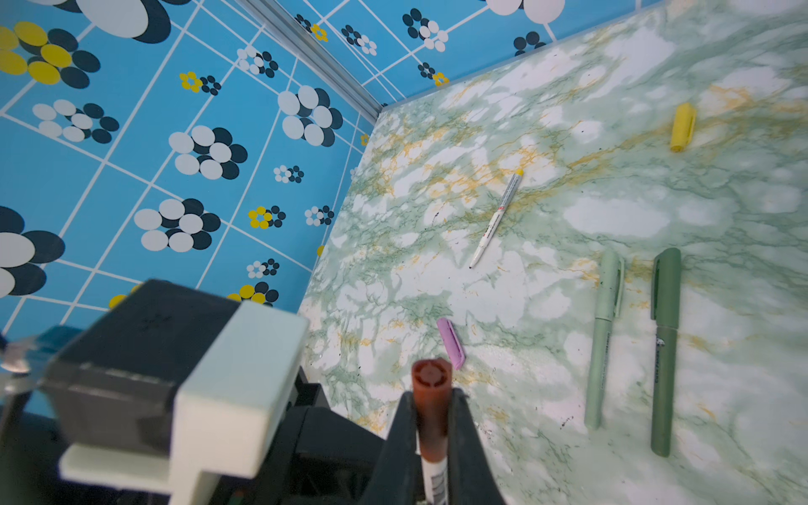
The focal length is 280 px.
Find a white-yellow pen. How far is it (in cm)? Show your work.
Pixel: (517, 176)
Edge pixels: (472, 267), (521, 169)
Apparent size = sqrt((521 - 472)^2 + (267 - 169)^2) = 110 px
Actual size ≈ 12.9 cm
Distance from the camera = focal length * actual size / apparent size = 280 * 12.9 / 110 = 32.8 cm
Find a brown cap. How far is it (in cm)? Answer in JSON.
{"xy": [430, 370], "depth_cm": 8.6}
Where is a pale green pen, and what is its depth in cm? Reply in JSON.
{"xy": [612, 265], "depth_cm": 24.3}
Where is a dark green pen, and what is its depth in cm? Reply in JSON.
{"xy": [666, 281], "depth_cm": 21.6}
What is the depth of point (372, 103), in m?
0.738
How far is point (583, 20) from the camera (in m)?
0.390
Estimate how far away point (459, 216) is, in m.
0.398
